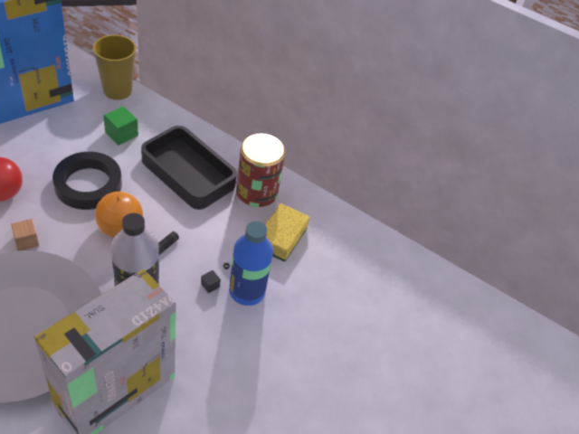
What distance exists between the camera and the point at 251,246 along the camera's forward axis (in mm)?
992

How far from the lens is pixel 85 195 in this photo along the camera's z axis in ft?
3.771

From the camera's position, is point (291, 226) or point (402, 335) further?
point (291, 226)

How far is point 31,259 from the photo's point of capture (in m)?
1.061

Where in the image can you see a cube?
(210, 281)

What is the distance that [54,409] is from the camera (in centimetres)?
93.4

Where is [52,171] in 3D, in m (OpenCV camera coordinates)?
(-0.409, -0.079, 1.206)

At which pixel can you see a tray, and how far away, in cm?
(188, 166), 125.0 cm

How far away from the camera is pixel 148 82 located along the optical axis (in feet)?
5.813

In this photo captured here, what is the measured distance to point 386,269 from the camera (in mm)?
1164

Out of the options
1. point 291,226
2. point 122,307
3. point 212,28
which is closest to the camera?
point 122,307

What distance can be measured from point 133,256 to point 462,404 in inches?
20.20

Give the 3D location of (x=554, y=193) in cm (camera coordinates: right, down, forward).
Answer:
(47.5, -4.1, 129.2)

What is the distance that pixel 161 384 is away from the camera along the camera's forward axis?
97.2 cm

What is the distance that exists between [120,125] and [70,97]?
0.149 meters

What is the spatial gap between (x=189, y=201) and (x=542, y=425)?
64.1cm

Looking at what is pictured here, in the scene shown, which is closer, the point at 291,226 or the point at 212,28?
the point at 291,226

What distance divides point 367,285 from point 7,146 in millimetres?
672

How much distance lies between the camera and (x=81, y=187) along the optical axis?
119.1cm

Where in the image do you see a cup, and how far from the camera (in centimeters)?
(116, 70), 127.8 centimeters

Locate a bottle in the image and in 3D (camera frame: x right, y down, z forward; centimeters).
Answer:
(251, 265), at (-5.5, 6.9, 100.3)
